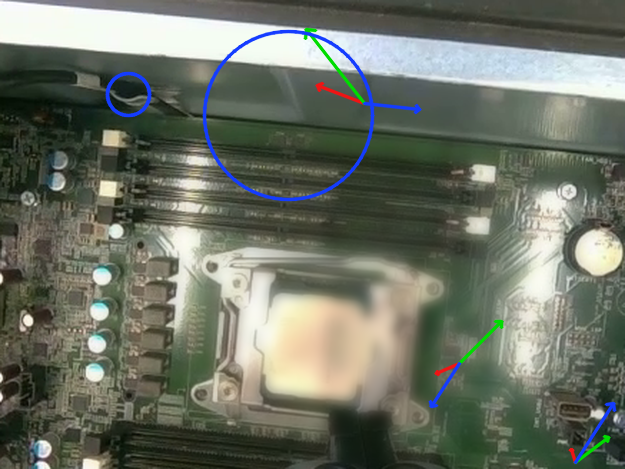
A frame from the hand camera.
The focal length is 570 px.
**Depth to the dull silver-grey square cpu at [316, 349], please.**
23.7 cm.

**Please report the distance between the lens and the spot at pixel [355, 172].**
23.8 cm.

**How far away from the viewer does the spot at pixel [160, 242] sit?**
24.5 cm.

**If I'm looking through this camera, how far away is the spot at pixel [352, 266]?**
24.0 cm.

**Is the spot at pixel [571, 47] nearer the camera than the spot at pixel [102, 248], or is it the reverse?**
The spot at pixel [571, 47].

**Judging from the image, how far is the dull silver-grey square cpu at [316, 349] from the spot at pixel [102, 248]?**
10.2 cm.

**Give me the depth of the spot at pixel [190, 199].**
24.2 cm.

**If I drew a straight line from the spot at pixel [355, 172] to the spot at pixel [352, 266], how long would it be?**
4.0 cm.

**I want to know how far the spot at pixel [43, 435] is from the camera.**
25.2 cm.

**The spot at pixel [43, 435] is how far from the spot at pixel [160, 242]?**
10.0 cm.

